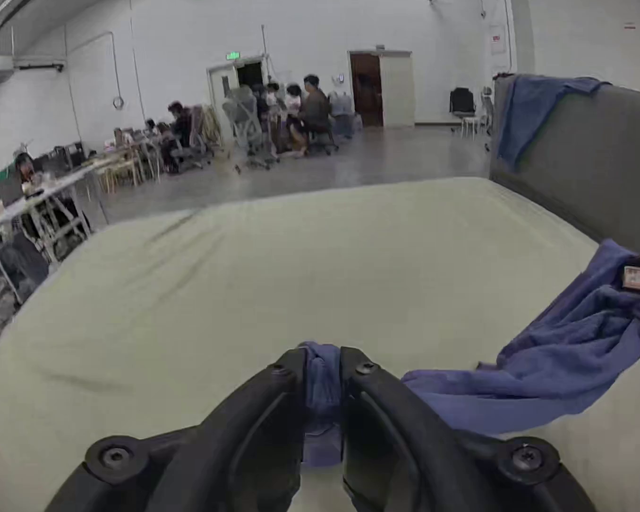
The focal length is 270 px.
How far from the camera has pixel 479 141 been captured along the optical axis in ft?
15.191

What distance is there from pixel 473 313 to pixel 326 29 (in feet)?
22.986

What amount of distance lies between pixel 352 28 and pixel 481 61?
385.1 cm

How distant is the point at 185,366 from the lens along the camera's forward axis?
0.427 meters

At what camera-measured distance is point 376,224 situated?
0.824 m

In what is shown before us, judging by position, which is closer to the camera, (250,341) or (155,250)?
(250,341)

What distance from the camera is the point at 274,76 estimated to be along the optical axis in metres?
5.406

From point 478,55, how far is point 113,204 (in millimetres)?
9264

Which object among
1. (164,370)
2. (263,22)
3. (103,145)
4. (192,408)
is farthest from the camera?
(103,145)

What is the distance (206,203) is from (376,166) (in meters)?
2.168

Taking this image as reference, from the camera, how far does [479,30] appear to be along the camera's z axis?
481.6cm

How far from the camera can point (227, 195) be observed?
285.9 centimetres

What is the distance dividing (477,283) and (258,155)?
387.3 cm

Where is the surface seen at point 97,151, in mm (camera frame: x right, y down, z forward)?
(-6455, -2850, 5593)

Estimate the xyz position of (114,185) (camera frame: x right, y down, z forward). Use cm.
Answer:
(-394.4, -126.0, 405.5)

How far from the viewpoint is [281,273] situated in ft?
2.141

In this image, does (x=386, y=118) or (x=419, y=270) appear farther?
(x=386, y=118)

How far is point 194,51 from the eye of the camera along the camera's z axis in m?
4.745

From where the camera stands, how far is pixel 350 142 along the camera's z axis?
4811mm

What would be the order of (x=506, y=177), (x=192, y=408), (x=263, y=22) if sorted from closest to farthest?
(x=192, y=408) < (x=506, y=177) < (x=263, y=22)

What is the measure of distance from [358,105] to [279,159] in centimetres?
359.1

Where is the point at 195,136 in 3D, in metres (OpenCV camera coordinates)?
(-2.060, -1.937, 3.819)

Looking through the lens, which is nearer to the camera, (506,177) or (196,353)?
(196,353)
